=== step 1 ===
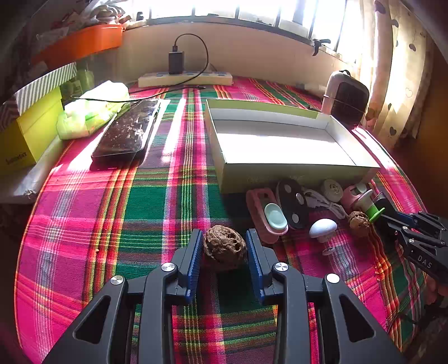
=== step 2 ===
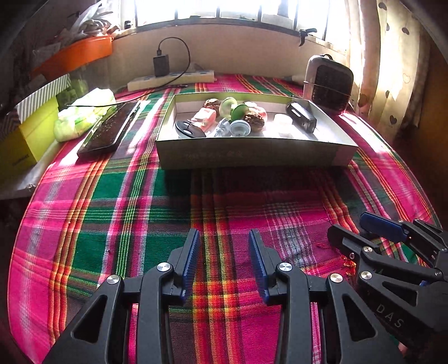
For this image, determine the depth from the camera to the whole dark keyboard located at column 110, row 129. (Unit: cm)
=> 21.8 cm
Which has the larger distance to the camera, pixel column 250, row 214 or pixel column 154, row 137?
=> pixel column 154, row 137
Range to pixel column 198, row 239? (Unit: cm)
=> 11.0 cm
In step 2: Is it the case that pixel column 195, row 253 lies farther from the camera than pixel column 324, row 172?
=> no
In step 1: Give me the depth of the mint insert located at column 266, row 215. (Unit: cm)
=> 12.5 cm
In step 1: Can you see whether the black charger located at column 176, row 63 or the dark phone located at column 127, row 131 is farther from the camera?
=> the black charger
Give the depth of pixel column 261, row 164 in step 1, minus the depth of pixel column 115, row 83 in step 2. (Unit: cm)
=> -31.4 cm
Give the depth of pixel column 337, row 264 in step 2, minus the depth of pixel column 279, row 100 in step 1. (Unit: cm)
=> -26.1 cm
